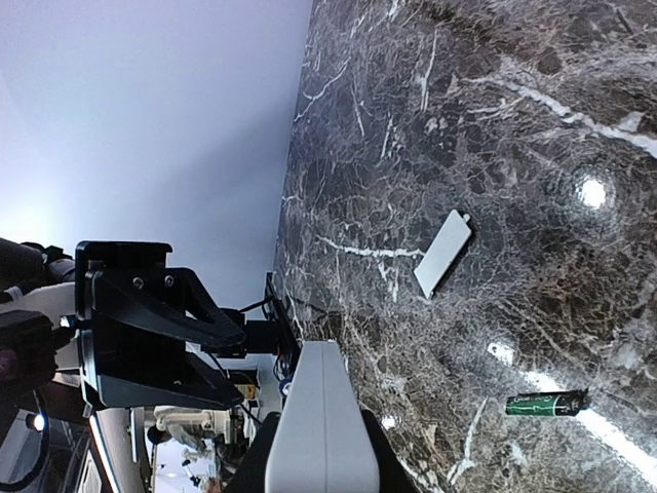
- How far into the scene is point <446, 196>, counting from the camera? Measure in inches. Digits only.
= 8.9
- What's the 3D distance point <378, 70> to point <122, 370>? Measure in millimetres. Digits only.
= 346
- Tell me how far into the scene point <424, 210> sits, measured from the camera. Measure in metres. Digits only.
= 0.252
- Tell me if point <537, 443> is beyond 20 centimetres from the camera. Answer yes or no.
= no
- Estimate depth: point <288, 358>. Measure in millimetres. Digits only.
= 553
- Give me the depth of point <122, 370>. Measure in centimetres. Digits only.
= 16.3
